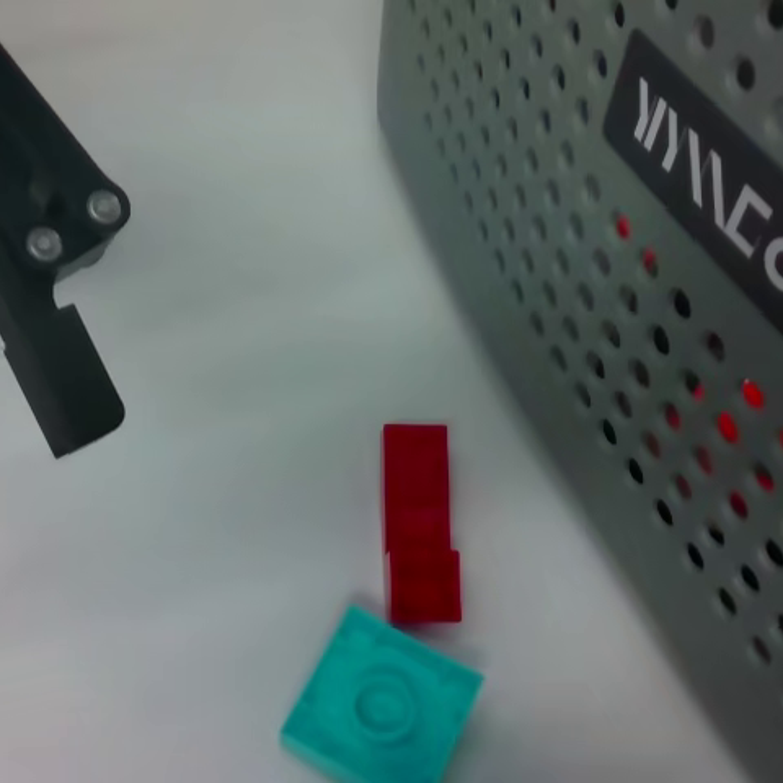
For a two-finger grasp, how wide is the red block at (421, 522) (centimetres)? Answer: ~1.5 cm
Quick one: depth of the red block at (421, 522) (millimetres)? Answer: ~226 mm
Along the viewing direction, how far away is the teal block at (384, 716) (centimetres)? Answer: ~20.3 cm
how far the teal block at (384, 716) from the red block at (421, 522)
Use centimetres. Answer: ~4.5 cm
